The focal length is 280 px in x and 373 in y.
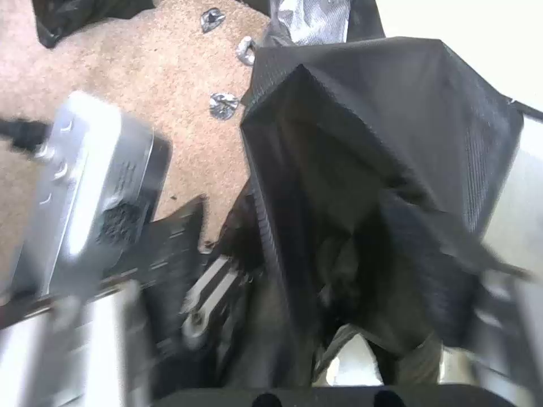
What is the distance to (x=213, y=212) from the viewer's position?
1.649ft

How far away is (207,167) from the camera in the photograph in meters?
0.537

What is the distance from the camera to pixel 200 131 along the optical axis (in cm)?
56.4
